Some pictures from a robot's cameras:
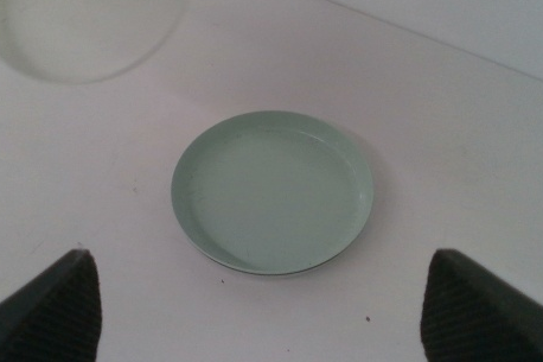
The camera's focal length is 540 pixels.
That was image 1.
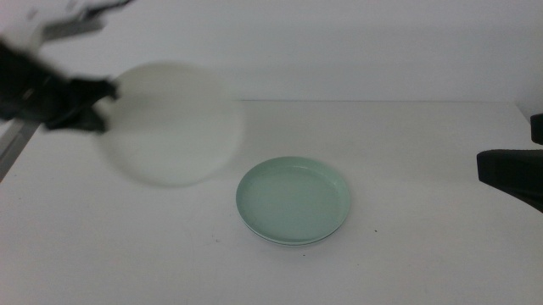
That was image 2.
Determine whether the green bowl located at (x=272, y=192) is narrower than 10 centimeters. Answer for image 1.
no
